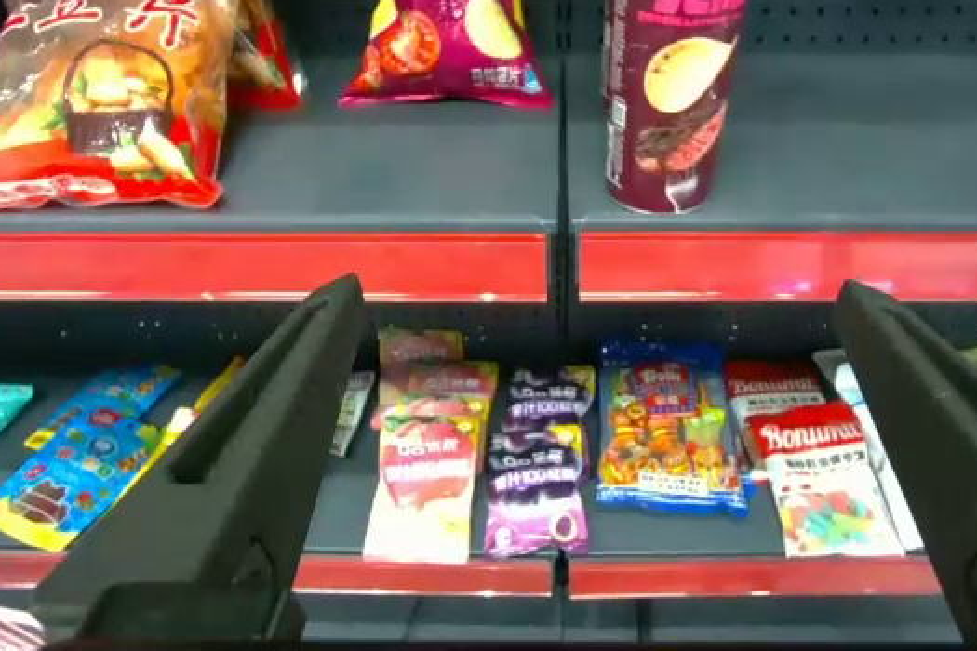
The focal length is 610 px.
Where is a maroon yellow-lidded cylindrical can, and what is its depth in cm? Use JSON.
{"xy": [676, 17], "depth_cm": 28.8}
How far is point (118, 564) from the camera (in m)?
0.064
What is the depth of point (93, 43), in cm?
37.2
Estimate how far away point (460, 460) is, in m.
0.671
